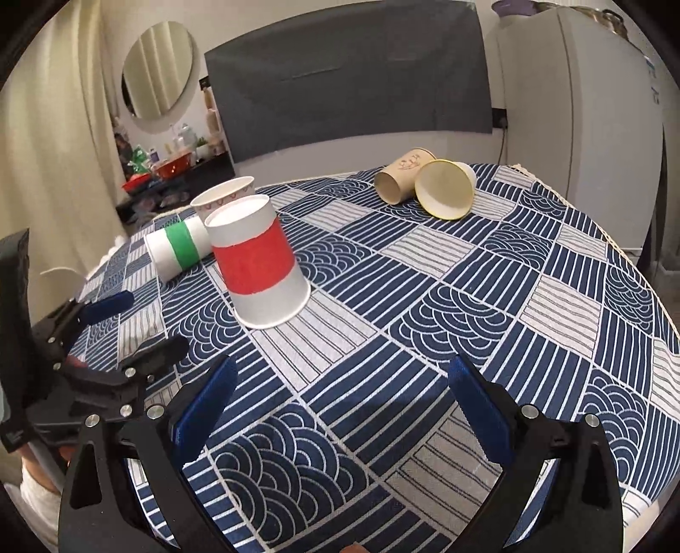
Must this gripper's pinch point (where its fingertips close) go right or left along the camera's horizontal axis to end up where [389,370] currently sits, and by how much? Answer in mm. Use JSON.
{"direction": "right", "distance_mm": 31}

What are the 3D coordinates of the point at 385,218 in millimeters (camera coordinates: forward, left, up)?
(320, -58, 81)

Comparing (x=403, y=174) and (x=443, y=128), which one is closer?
(x=403, y=174)

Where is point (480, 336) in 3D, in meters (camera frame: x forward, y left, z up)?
(0.163, -0.099, -0.037)

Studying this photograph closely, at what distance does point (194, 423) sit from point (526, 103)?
42.13 inches

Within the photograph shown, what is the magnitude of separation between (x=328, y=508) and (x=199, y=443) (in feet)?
0.255

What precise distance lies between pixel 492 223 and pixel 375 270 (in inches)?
6.73

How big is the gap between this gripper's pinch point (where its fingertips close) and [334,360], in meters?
0.045

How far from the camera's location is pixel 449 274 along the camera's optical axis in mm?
218

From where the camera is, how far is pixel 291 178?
3.607 feet

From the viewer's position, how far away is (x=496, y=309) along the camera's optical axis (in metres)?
0.176

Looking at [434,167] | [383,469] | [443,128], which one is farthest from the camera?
[443,128]

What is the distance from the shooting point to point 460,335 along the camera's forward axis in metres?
0.166

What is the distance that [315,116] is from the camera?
2.950 feet

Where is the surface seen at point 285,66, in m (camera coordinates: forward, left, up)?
(0.769, 0.216, 0.870)

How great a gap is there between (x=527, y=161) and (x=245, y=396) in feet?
3.408

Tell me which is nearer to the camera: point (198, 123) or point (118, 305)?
point (118, 305)

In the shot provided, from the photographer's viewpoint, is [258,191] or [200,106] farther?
[200,106]

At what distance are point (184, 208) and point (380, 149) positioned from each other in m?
0.763

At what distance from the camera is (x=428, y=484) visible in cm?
9.7

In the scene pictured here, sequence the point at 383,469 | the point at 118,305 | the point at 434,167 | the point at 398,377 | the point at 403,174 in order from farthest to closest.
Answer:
the point at 403,174, the point at 434,167, the point at 118,305, the point at 398,377, the point at 383,469

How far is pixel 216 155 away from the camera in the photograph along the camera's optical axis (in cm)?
101.0

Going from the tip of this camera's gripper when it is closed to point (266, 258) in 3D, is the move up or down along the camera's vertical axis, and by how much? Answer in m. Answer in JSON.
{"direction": "up", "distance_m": 0.054}

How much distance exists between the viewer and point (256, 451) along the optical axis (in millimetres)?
126

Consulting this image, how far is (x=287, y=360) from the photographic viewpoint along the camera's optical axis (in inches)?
7.02

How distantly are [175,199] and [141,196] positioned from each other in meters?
0.256

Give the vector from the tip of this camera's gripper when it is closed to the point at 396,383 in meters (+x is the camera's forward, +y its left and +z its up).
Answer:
(0.021, -0.034, -0.026)
